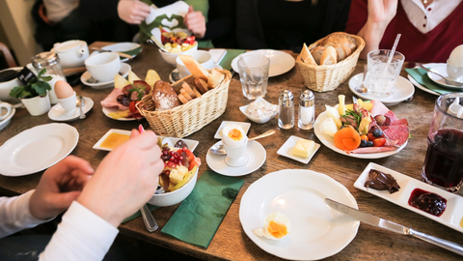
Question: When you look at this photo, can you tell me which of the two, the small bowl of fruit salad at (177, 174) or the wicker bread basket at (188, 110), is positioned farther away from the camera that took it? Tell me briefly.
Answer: Looks like the wicker bread basket.

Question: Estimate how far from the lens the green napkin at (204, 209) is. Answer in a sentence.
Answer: I'd estimate 61 cm.

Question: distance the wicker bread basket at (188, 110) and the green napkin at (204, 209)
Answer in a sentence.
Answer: My estimate is 24 cm.

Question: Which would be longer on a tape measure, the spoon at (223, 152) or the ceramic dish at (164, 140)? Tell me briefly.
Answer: The ceramic dish, I'd say.

